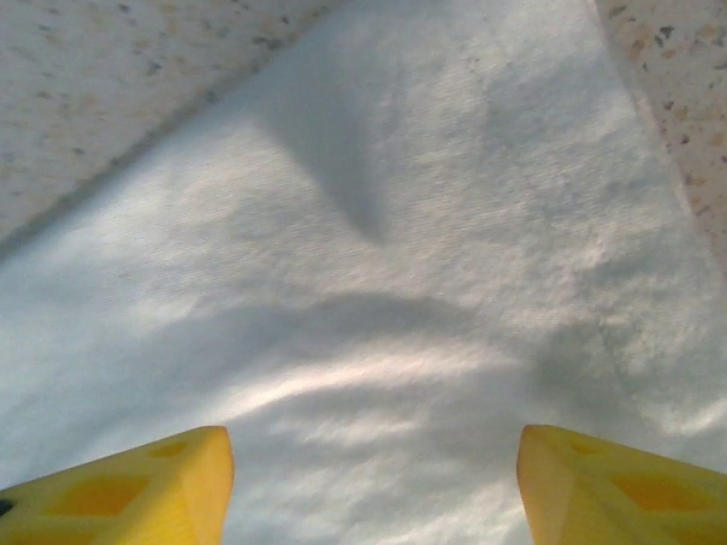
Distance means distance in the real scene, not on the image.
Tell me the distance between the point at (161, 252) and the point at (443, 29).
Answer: 8.8 centimetres
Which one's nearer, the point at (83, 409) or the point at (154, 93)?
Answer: The point at (154, 93)
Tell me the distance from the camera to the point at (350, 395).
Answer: 12.0 centimetres
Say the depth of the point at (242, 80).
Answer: 10.9 centimetres
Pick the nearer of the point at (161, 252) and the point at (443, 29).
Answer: The point at (443, 29)
